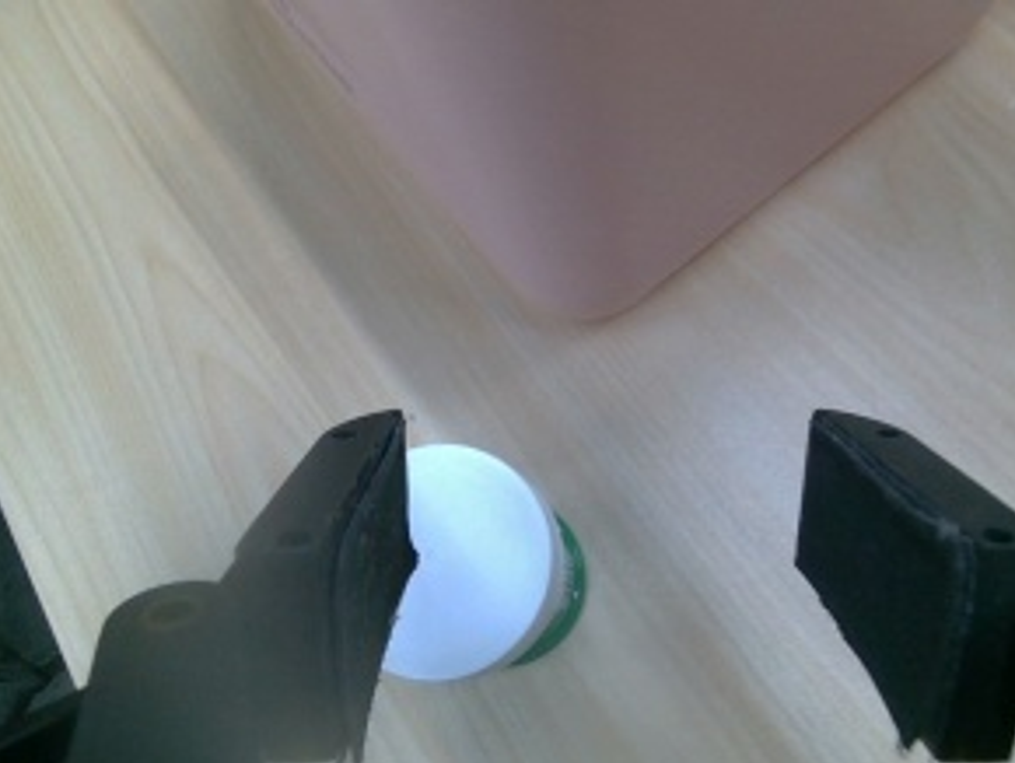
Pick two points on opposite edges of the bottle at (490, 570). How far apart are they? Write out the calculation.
True span ≈ 3.6 cm
Edges: (478, 674), (503, 459)
Span in pixels = sqrt((503 - 478)^2 + (674 - 459)^2) = 216 px
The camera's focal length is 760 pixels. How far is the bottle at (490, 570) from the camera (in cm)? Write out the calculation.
Depth = focal length * true span / span in pixels = 760 * 3.6 / 216 = 12.7 cm
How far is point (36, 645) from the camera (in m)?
0.33
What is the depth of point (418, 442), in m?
0.20
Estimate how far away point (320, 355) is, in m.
0.21
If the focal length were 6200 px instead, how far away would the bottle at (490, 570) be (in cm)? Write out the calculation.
Depth = focal length * true span / span in pixels = 6200 * 3.6 / 216 = 103.3 cm
